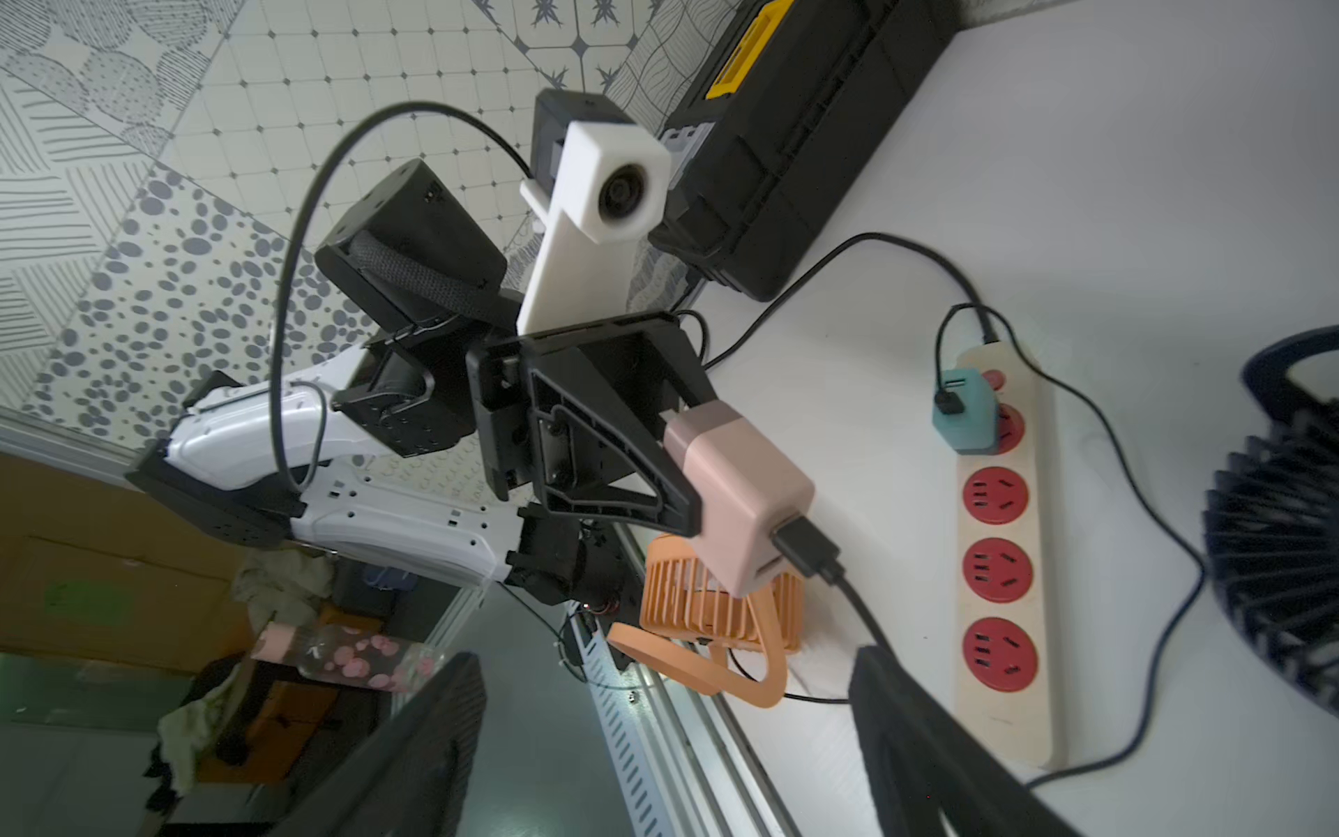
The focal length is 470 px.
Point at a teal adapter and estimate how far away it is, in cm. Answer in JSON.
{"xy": [964, 416], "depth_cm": 29.1}
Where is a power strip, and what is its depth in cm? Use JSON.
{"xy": [1006, 695], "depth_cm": 26.0}
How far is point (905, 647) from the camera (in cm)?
33.2
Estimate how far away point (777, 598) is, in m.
0.333
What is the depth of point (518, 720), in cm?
60.1
